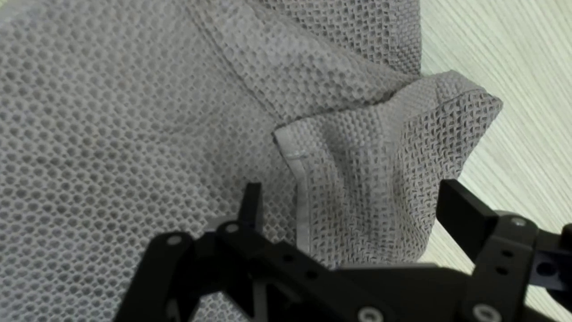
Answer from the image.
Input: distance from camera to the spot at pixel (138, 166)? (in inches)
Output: The estimated depth of the spot at pixel (138, 166) from the camera is 6.5 inches.
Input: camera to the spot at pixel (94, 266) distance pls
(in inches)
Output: The distance from the camera to the spot at pixel (94, 266) comes out to 6.7 inches.
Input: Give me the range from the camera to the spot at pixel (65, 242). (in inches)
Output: Along the camera's viewing axis, the spot at pixel (65, 242) is 6.4 inches out.
